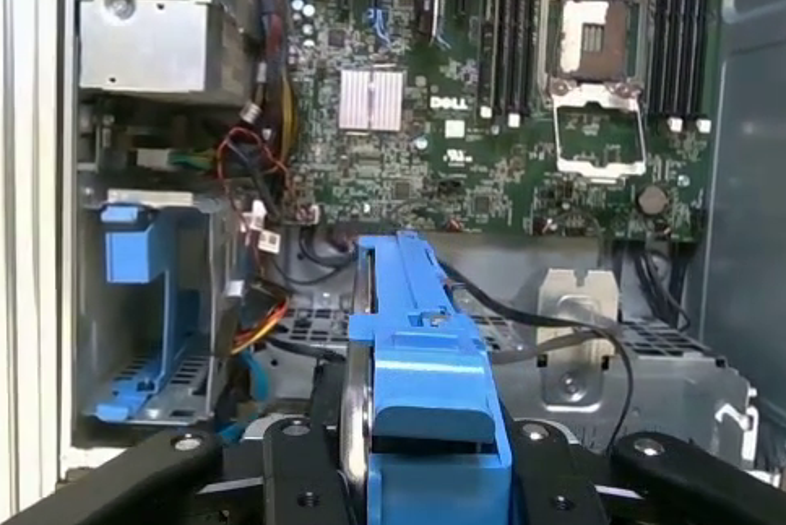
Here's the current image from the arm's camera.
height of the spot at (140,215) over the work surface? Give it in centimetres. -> Its height is 15.8 centimetres.
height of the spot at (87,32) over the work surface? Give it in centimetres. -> Its height is 17.1 centimetres.
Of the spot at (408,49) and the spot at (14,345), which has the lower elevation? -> It's the spot at (14,345).
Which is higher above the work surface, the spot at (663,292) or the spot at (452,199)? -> It's the spot at (452,199).
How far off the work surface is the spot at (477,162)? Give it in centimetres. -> It's 2.1 centimetres up.
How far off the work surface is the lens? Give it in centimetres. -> The camera is at 48.9 centimetres.
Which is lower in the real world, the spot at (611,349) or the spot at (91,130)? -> The spot at (611,349) is lower.
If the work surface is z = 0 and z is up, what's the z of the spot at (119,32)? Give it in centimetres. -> It's 17.0 centimetres up.
